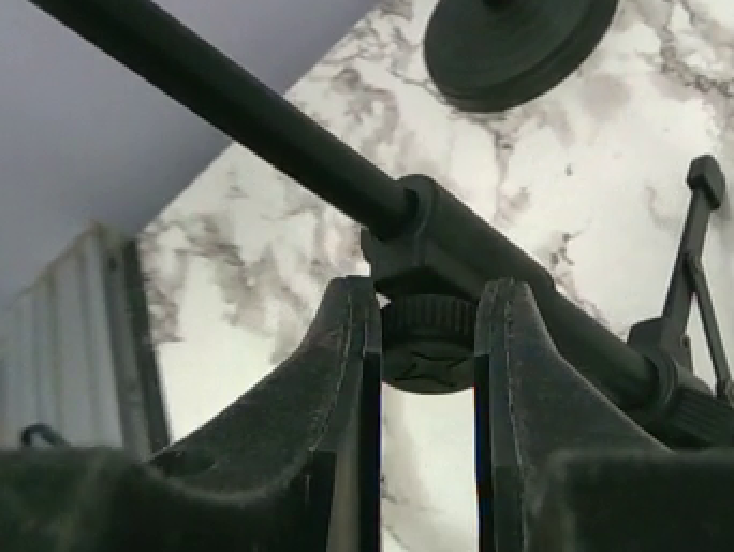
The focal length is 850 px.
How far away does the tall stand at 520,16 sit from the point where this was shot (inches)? 15.3 in
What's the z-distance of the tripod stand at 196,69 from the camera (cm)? 13.1 cm
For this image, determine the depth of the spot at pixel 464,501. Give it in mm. 315 mm
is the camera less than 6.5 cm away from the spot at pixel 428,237 No
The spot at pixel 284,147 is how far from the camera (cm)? 14.1 cm
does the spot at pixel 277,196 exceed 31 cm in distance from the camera Yes
